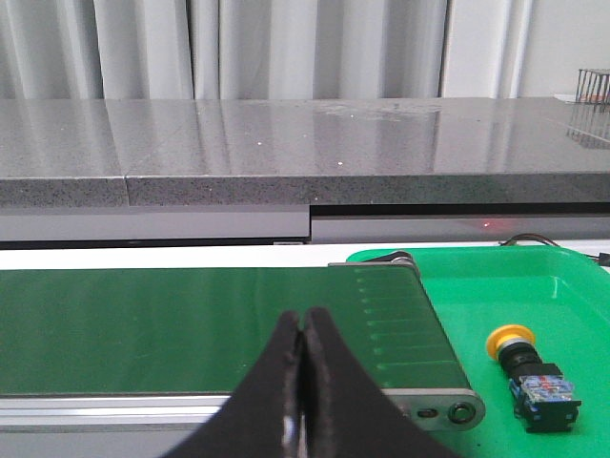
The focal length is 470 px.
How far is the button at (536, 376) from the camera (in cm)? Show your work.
True span ≈ 3.8 cm
Endpoints: (511, 391), (556, 366)
Apparent span = √((556 - 511)² + (391 - 366)²) = 51 px
Distance = focal length · true span / apparent span = 470 · 3.8 / 51 = 35.0 cm
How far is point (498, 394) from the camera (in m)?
0.365
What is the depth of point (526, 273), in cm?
52.2
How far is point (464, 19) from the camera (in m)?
1.106
